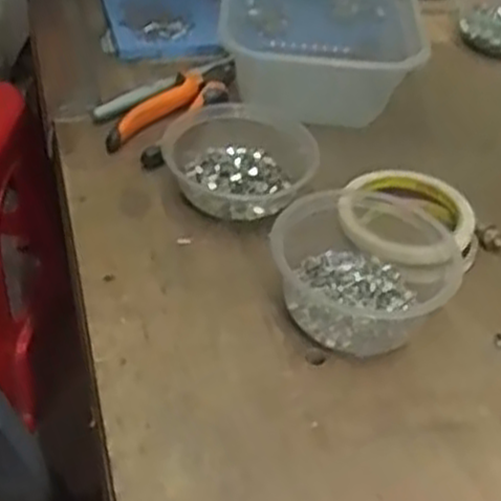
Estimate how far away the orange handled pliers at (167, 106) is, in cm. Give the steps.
Edges: (105, 139), (232, 62)
Actual span parallel to the image plane ≈ 12.9 cm
Span in pixels = √((232 - 105)² + (139 - 62)²) = 149 px
Focal length ≈ 840 px
Depth = focal length × actual span / span in pixels = 840 × 12.9 / 149 = 72.7 cm
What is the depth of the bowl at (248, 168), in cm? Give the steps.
Edges: (162, 159), (319, 159)
Actual span parallel to the image plane ≈ 12.1 cm
Span in pixels = 319 - 162 = 157 px
Depth = focal length × actual span / span in pixels = 840 × 12.1 / 157 = 64.7 cm
